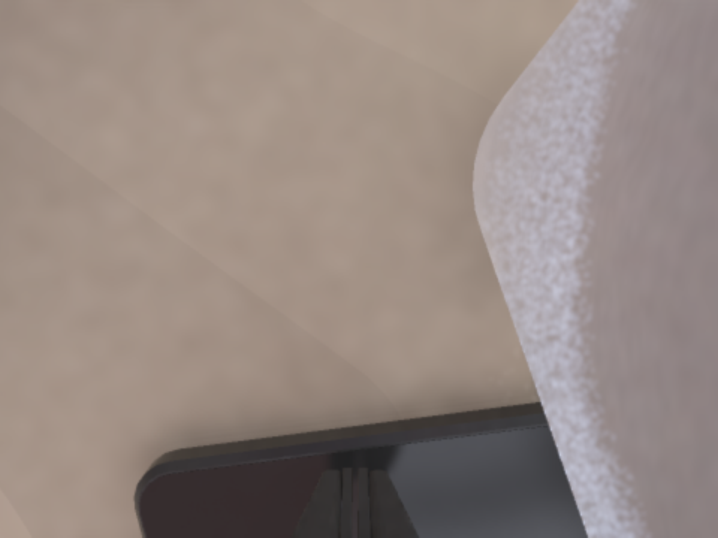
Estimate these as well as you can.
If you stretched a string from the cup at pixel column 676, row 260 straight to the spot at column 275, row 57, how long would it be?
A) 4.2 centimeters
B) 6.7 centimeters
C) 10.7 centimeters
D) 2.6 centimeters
C
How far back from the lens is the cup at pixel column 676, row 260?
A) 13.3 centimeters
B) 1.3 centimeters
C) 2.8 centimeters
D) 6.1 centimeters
B
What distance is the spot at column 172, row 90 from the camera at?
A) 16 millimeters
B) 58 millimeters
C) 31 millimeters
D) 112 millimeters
D
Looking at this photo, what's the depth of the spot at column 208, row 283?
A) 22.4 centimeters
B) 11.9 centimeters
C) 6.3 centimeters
B
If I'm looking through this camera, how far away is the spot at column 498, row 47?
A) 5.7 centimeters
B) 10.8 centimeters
B
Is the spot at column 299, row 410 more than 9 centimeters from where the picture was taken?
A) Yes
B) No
A
